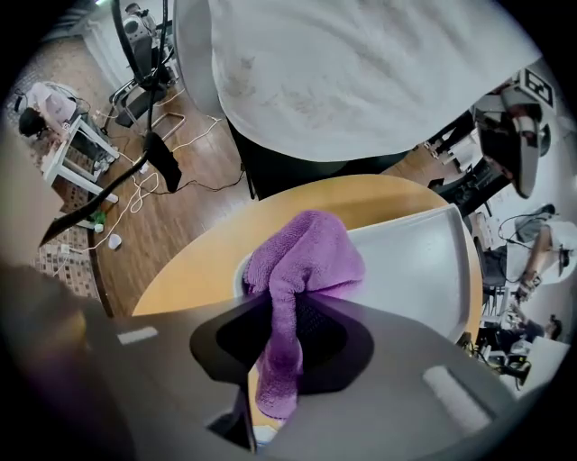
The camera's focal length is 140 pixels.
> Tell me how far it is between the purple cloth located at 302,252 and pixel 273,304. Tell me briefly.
Best guess: 1.8 in.
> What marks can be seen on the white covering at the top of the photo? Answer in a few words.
Faint dark smudges
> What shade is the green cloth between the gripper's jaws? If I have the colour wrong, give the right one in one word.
Purple
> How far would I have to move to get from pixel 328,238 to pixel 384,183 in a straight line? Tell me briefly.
The distance is about 5.7 in.
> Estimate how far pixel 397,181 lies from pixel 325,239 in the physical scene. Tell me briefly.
About 7.0 in.
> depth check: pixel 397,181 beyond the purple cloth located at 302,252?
Yep.
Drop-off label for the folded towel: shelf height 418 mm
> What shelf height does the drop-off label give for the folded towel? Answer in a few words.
418 mm
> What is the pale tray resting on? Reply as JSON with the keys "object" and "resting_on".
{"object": "pale tray", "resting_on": "table"}
